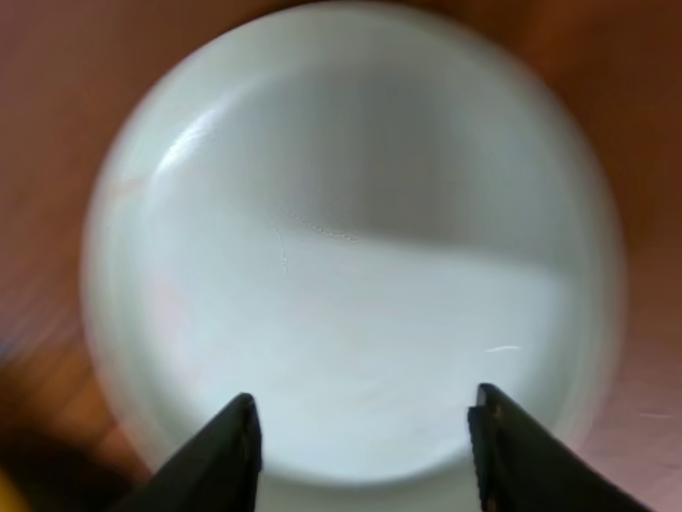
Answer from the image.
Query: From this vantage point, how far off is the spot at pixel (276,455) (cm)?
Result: About 18.8 cm.
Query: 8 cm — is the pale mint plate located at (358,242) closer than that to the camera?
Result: No.
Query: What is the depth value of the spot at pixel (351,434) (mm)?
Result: About 177 mm.
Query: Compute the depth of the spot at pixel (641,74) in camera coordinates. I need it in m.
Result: About 0.141 m.
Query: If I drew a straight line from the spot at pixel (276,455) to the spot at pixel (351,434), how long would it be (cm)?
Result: About 3.3 cm.
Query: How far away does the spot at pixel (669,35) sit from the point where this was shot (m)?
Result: About 0.138 m.
